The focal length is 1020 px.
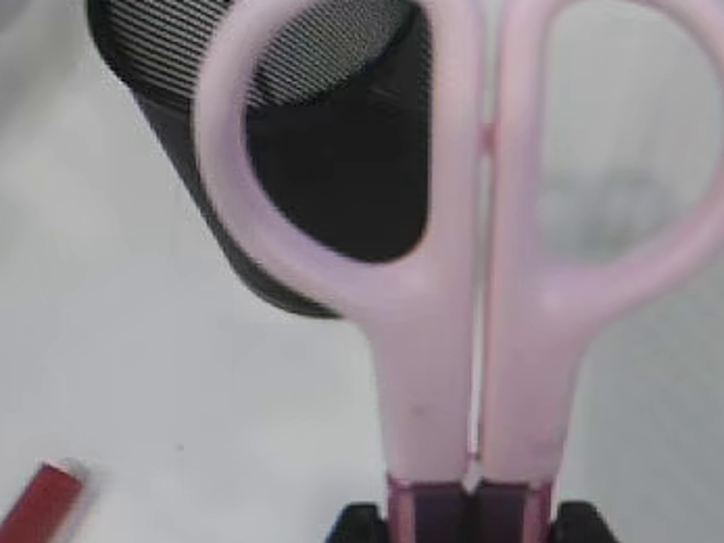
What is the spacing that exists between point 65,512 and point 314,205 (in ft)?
0.384

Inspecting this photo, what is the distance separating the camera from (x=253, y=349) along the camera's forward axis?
319 mm

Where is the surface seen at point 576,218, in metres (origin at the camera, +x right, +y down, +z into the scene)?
(0.068, -0.017, 0.321)

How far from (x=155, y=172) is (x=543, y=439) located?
274 mm

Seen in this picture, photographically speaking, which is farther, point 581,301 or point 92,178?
point 92,178

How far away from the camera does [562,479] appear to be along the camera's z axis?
28.2 cm

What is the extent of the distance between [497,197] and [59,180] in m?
0.292

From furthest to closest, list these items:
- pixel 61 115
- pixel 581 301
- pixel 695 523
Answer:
pixel 61 115 → pixel 695 523 → pixel 581 301

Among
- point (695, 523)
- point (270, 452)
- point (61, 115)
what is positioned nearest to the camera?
point (695, 523)

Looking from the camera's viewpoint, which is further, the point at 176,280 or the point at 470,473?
the point at 176,280

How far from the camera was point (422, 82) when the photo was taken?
0.831ft

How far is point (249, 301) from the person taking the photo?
0.327 metres

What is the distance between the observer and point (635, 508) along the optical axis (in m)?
0.274

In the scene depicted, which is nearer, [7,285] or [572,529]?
[572,529]

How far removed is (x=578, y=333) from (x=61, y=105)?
0.313m

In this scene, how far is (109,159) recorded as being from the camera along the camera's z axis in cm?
36.3

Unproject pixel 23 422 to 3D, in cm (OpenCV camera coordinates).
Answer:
(-10.1, 4.6, 32.0)

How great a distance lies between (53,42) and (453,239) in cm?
33.2

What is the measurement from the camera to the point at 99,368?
0.325 metres

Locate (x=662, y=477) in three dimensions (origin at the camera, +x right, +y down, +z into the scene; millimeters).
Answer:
(83, 57, 276)

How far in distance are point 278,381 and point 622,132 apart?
0.138 meters

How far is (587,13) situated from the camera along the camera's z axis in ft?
1.184

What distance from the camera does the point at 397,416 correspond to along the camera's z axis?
0.103m
